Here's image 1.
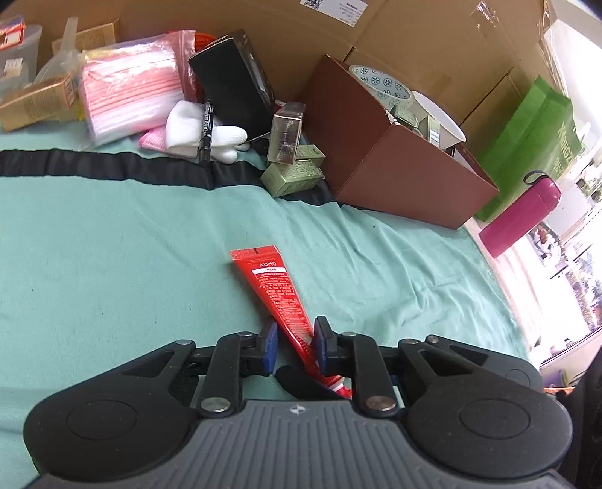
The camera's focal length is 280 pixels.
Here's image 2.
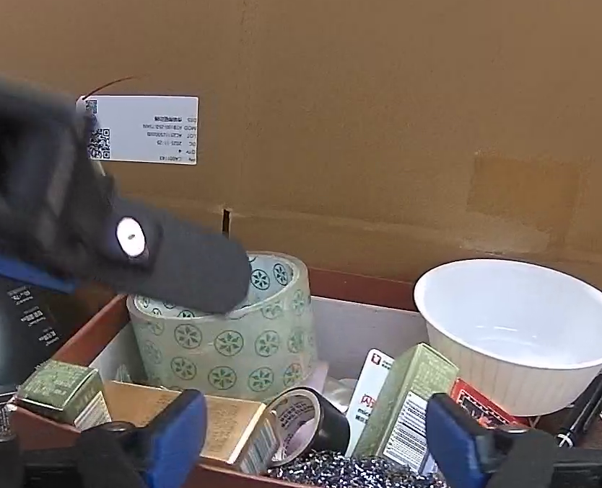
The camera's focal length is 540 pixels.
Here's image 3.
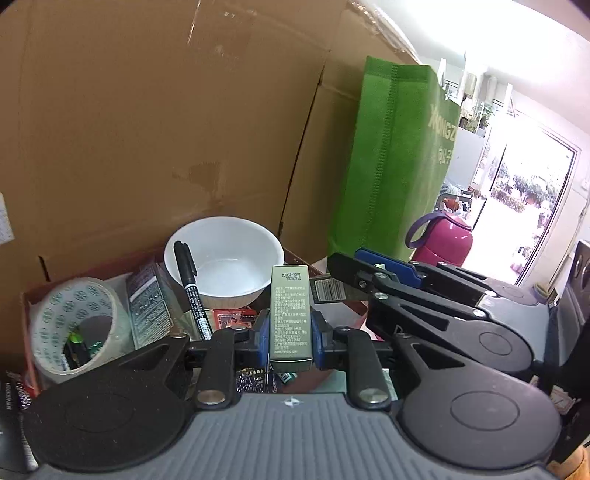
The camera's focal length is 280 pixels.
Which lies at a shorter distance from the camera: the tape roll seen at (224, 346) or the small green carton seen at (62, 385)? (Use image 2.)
the small green carton

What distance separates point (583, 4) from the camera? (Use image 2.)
24 centimeters

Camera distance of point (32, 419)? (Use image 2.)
14 centimeters

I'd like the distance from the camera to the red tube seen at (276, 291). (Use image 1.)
15 centimeters

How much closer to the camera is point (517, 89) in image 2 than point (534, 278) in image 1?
31 centimeters

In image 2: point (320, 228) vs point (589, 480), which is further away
point (320, 228)

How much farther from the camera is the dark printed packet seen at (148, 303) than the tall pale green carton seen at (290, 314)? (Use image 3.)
5 centimeters

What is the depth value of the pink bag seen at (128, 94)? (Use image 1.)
17 centimeters

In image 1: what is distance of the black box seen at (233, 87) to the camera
20 centimeters

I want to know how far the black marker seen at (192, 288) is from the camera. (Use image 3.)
20 centimeters

